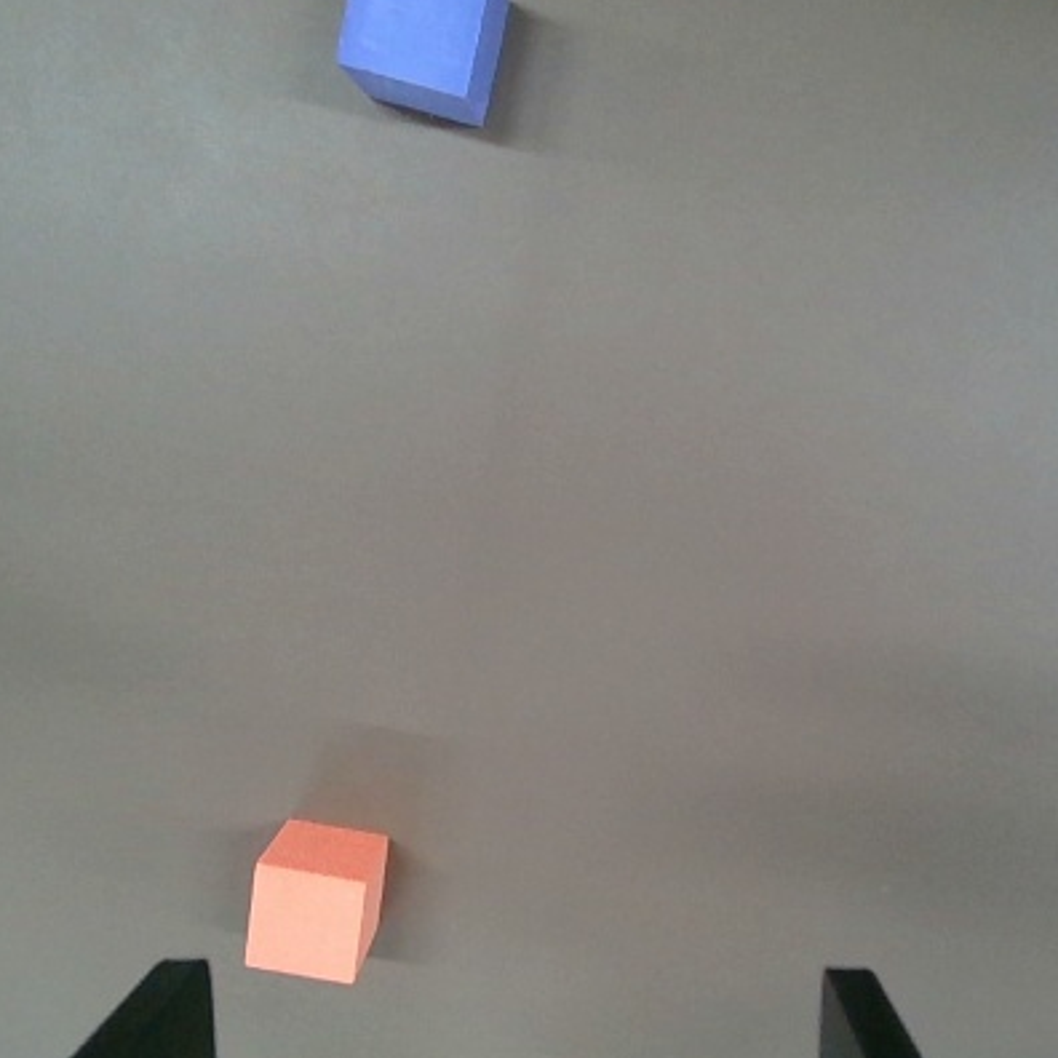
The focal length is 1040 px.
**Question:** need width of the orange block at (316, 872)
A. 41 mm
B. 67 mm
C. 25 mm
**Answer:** B

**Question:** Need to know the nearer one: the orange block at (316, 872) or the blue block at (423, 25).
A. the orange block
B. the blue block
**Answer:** B

